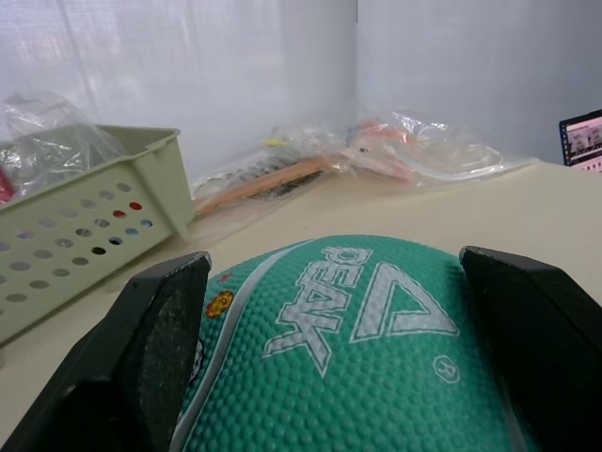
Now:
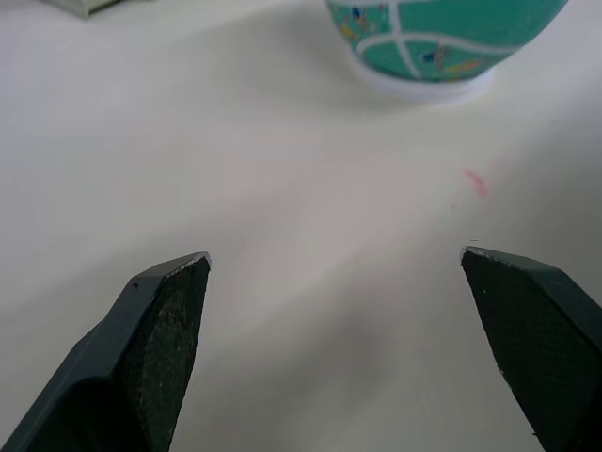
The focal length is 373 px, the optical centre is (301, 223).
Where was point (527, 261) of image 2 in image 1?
on the gripper
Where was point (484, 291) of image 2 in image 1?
on the gripper
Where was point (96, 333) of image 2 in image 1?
on the gripper
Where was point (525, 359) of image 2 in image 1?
on the gripper
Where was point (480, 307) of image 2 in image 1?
on the gripper
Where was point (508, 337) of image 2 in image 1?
on the gripper
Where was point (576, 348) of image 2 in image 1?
on the gripper
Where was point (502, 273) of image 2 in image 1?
on the gripper
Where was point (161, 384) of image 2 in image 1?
on the gripper
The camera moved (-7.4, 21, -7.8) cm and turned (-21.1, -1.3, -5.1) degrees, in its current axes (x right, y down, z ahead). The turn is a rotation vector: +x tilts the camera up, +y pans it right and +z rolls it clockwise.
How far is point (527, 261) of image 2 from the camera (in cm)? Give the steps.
Same point in image 1: it moves with the camera, so can't triangulate
Depth by eye: about 8.0 cm
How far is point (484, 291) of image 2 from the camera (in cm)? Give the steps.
Same point in image 1: it moves with the camera, so can't triangulate
Depth by eye: about 9.1 cm
